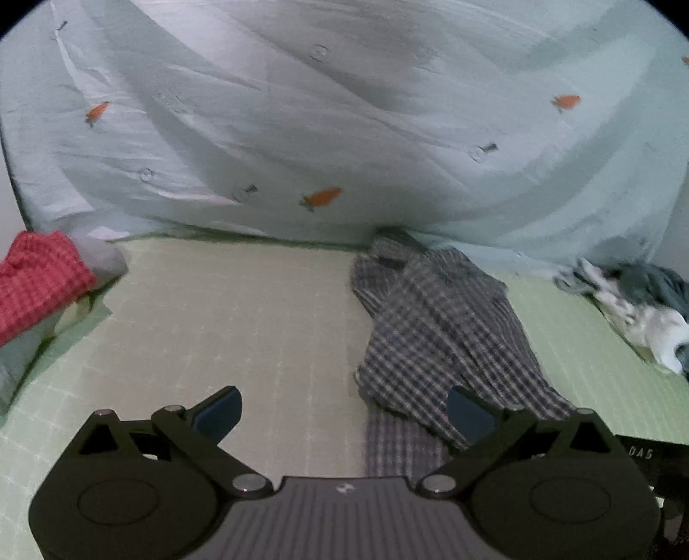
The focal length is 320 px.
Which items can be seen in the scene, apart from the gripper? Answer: Carrot-print sheet, dark checked cloth, red checked fabric, crumpled white and dark fabrics, pale checked surface
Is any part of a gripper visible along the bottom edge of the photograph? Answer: Yes, part of a gripper is visible there.
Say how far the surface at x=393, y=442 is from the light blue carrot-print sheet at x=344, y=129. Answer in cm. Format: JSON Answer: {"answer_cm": 42.2}
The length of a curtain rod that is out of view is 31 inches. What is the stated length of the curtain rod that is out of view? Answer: The stated length of the curtain rod is 31 inches.
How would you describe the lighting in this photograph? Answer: Soft, somewhat dim lighting
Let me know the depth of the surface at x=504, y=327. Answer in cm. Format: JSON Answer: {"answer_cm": 39.7}
